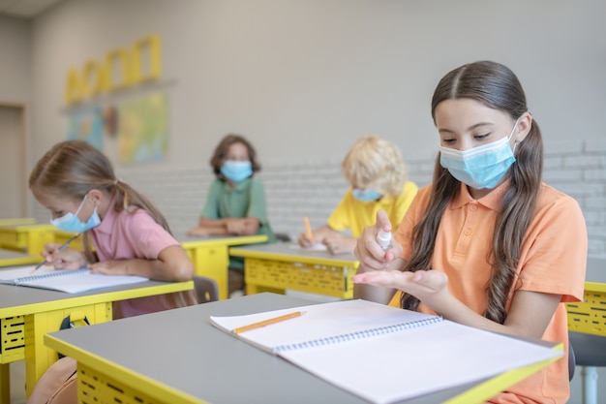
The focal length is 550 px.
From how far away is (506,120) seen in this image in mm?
1143

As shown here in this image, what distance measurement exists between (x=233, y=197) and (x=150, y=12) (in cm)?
335

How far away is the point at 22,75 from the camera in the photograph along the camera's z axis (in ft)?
25.7

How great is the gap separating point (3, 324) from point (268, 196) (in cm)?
339

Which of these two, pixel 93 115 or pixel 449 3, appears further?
pixel 93 115

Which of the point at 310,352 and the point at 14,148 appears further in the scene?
the point at 14,148

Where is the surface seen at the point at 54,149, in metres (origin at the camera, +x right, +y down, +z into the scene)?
(-0.83, -0.17, 1.84)

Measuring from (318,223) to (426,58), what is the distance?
1.44 metres

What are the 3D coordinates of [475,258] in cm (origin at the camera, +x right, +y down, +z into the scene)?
(37, 12, 117)

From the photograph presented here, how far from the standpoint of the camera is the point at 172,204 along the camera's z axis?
5688 millimetres

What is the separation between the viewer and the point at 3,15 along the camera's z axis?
7.61m

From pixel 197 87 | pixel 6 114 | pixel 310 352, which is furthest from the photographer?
pixel 6 114

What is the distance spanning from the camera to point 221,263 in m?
2.86

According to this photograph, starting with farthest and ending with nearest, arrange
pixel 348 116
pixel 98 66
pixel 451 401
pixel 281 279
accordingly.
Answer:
pixel 98 66 → pixel 348 116 → pixel 281 279 → pixel 451 401

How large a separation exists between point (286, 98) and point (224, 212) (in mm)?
1412

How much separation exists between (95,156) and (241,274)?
1.36 m

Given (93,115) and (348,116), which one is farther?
(93,115)

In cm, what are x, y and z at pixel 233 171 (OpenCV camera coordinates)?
(-43, -18, 340)

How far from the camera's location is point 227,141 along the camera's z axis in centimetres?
344

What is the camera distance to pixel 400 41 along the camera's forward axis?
368 cm

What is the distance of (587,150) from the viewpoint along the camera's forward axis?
2.86 metres

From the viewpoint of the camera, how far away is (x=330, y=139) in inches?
164

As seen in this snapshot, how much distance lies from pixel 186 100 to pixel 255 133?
1.08m
